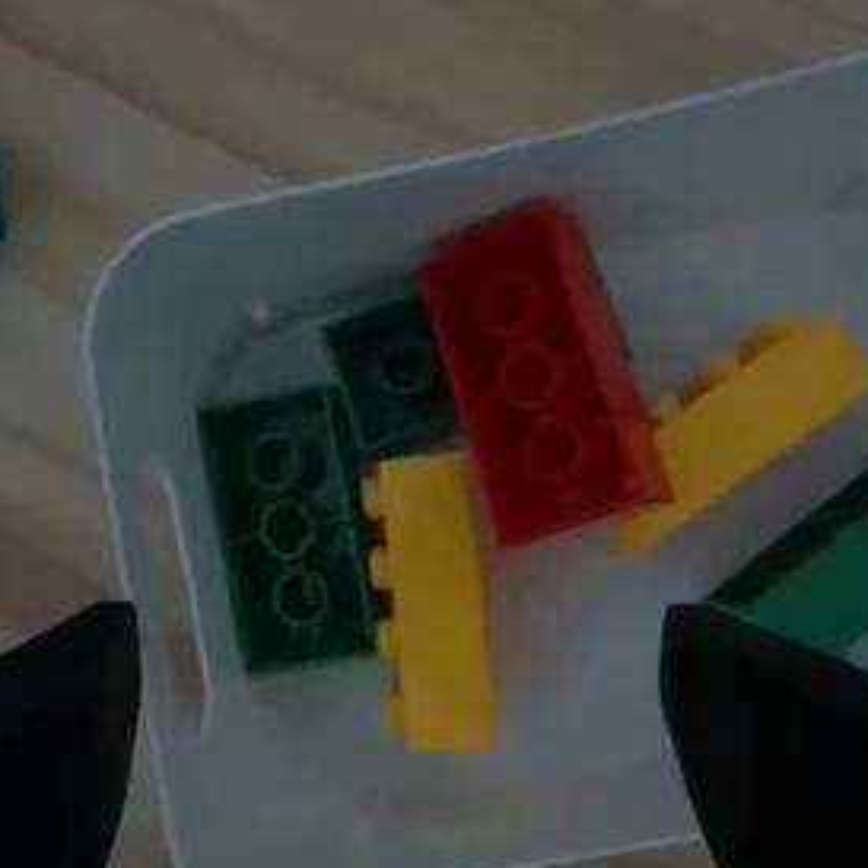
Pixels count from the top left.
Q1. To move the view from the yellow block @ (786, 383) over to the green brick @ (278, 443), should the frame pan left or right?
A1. Left.

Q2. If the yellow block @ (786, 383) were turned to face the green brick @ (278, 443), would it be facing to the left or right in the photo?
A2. Left.

